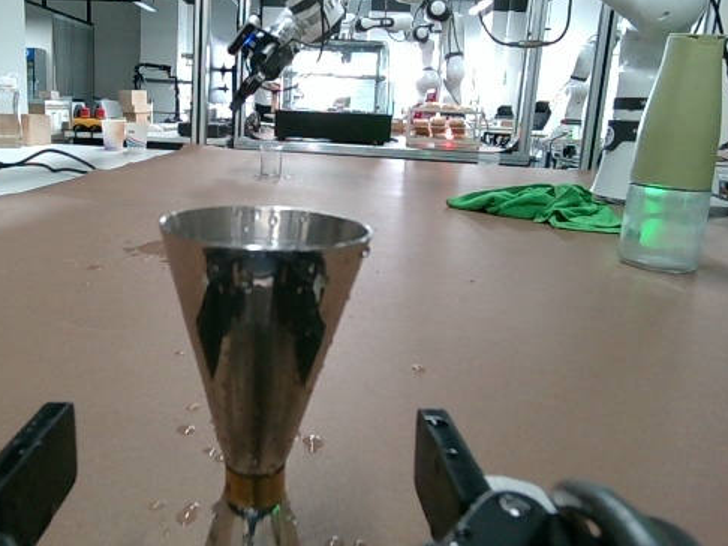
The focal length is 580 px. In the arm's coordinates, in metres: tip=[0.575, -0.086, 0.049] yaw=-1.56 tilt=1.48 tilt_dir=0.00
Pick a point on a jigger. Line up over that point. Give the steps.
Jigger: pixel (265, 317)
Going straight down, the gripper lands at: (245, 494)
Offset right in the image ≈ 0.005 m
Offset up in the image ≈ -0.021 m (as if seen from straight overhead; perspective puts the point's pixel above the landing spot)
Image right, in the arm's axes = (cos(yaw), sin(yaw)) = (cos(-1.56), sin(-1.56)) = (0.011, -1.000)
Image up, in the arm's axes = (-sin(yaw), cos(yaw)) = (1.000, 0.011)
Move = offset right × image right + offset up × image up = 0.005 × (0.011, -1.000) + (-0.021) × (1.000, 0.011) = (-0.021, -0.005) m
Target = tip + move = (0.575, -0.086) + (-0.021, -0.005) = (0.554, -0.091) m
Distance to move = √((-0.021)² + (-0.005)²) = 0.022 m
Lined up to begin with (within 0.02 m)? 0.022 ≥ 0.02, so no
